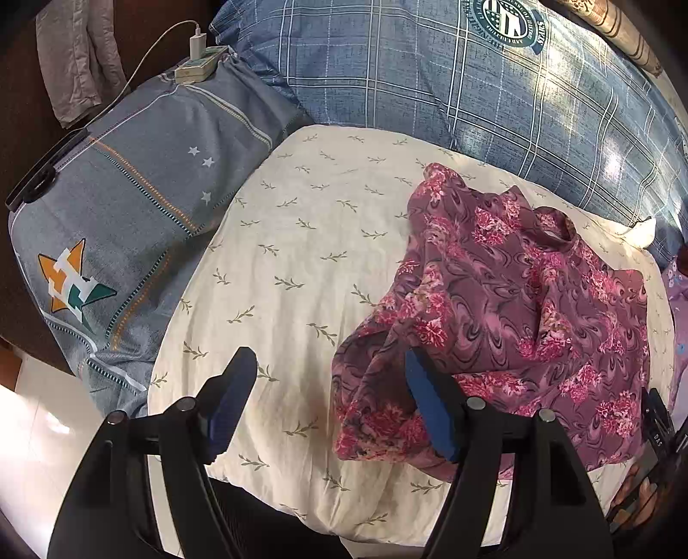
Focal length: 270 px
**Checking: how far is the cream pillow at (300, 257) from my camera right now?**
Looks like 0.243 m.

**how about the spot at pixel (186, 203), is it farther than 0.1 m from the camera
(Y/N)**
Y.

**Give me the depth of the spot at pixel (469, 347).**
Maybe 0.165 m.

**From this vantage point, how far off is the spot at pixel (286, 210)?**
It's 0.284 m away.

**The spot at pixel (194, 176) or the spot at pixel (308, 179): which one is nearer the camera?**
the spot at pixel (194, 176)

**Estimate how far the cream pillow at (300, 257) lies from the spot at pixel (512, 339) in the physical scene.**
roughly 0.197 m

**Camera distance of the spot at pixel (304, 427)?**
Roughly 0.166 m.

**Give me the range from the camera to the spot at pixel (512, 339).**
Somewhere near 0.167 m.

